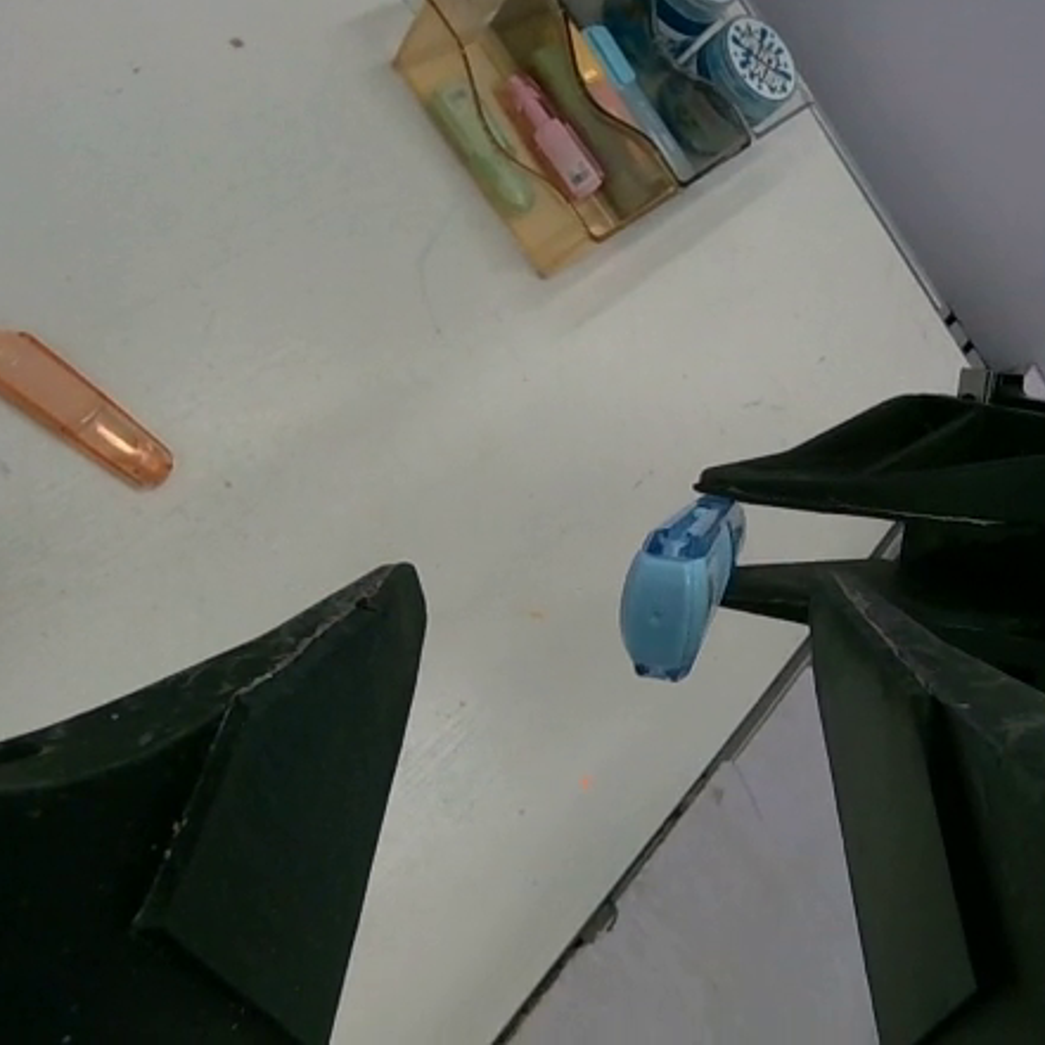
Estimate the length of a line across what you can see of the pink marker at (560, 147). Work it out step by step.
Physical size ≈ 8.5 cm
Edge pixels: (510, 76), (592, 193)
Size in the image = √((592 − 510)² + (193 − 76)²) = 143 px
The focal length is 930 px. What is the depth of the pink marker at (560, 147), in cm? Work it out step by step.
Distance from the camera = focal length × physical size / size in the image = 930 × 8.5 / 143 = 55.3 cm
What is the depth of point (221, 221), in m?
0.464
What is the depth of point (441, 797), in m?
0.466
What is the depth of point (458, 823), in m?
0.468
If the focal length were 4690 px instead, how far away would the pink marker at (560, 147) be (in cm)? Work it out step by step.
Distance from the camera = focal length × physical size / size in the image = 4690 × 8.5 / 143 = 278.8 cm
